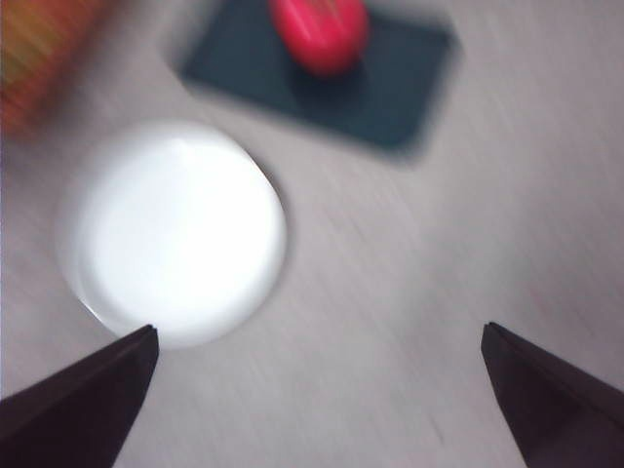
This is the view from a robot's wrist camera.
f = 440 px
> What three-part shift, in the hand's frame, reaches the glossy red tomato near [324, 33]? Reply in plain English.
The end effector reaches the glossy red tomato near [324, 33] with its fingertips after moving 0.4 cm to the right, 9.6 cm up and 33.2 cm forward.
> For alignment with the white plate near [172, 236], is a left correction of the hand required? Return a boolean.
True
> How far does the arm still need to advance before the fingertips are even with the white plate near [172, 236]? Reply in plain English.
Along where the gripper points, the separation between its tips and the white plate near [172, 236] is 26.6 cm.
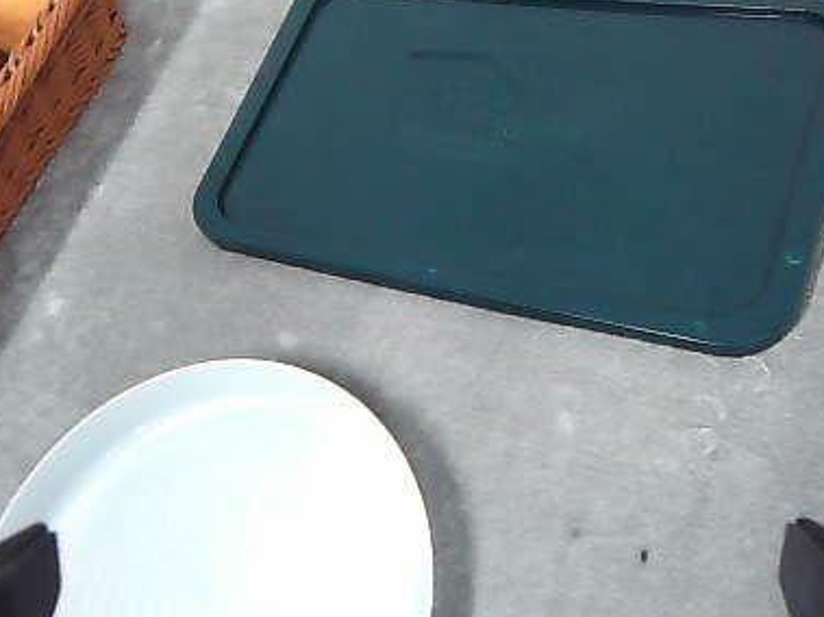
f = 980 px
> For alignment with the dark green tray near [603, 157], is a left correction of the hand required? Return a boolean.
False
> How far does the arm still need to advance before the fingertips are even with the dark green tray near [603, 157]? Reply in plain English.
Along where the gripper points, the separation between its tips and the dark green tray near [603, 157] is 29.0 cm.
